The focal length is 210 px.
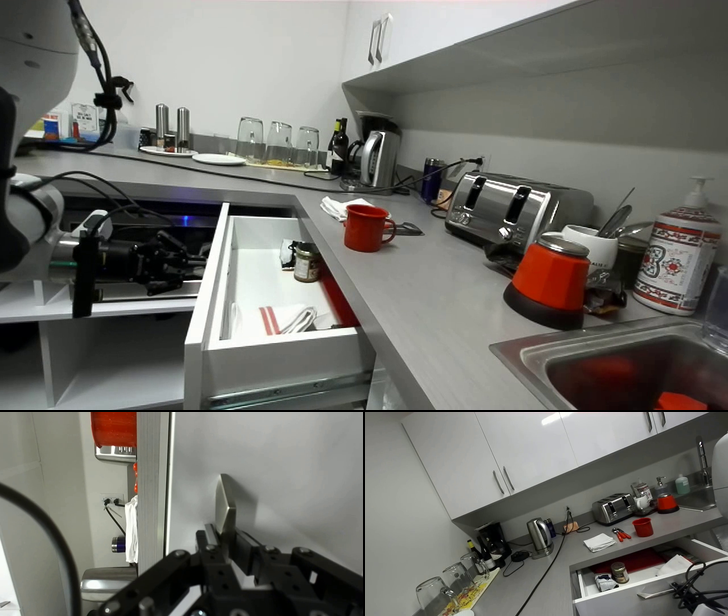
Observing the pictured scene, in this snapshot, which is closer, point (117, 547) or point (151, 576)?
point (151, 576)

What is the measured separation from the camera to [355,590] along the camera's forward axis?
0.305ft

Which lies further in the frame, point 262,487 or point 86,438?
point 86,438

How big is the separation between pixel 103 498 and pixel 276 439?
0.974m

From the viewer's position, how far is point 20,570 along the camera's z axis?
80.6 cm

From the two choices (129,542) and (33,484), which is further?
(33,484)

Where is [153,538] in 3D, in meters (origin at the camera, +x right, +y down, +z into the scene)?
(-0.024, 0.022, 0.185)

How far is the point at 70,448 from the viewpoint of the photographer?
0.890 meters

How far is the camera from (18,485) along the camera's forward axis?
749mm

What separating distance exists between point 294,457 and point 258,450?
1.10 inches

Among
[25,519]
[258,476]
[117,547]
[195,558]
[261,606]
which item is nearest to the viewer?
[261,606]

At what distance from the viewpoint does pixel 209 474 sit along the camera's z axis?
0.544 ft

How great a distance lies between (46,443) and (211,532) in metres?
0.958

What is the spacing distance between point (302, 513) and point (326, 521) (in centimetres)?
2.0

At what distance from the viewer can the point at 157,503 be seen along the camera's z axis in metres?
0.178

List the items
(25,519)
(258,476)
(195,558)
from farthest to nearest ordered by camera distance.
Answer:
(25,519) > (258,476) > (195,558)

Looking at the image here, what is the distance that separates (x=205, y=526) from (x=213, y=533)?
0.051ft

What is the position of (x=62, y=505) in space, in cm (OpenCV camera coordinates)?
(-55.6, -4.0, 97.7)

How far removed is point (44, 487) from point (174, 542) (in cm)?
94.6

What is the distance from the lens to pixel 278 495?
0.543ft

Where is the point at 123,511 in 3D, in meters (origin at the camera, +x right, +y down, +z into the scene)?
(-0.297, -0.015, 1.078)

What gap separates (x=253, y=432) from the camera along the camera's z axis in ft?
0.497

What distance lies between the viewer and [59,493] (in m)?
0.953
